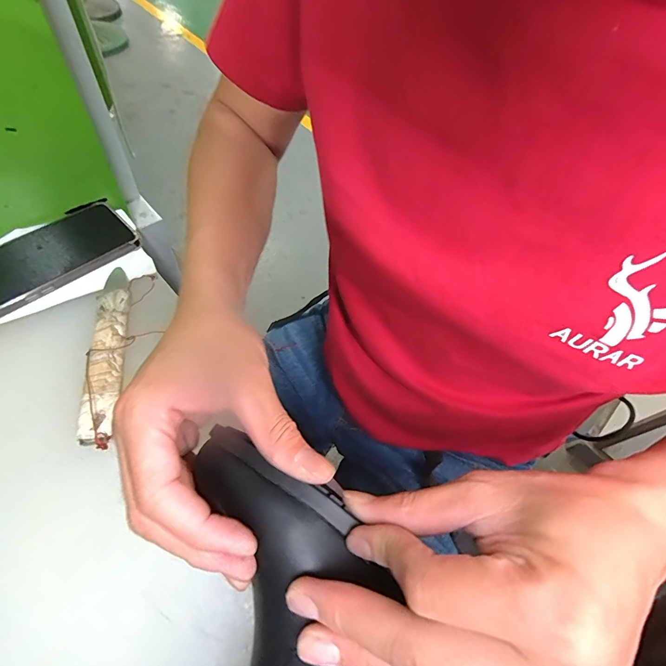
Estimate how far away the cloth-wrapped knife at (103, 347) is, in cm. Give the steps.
Opposite edges: (118, 268), (94, 445)
Real size parallel to the image plane: about 15.2 cm
Apparent size = sqrt((118 - 94)^2 + (445 - 268)^2) = 179 px
Focal length: about 370 px
Depth = focal length * real size / apparent size = 370 * 15.2 / 179 = 31.4 cm
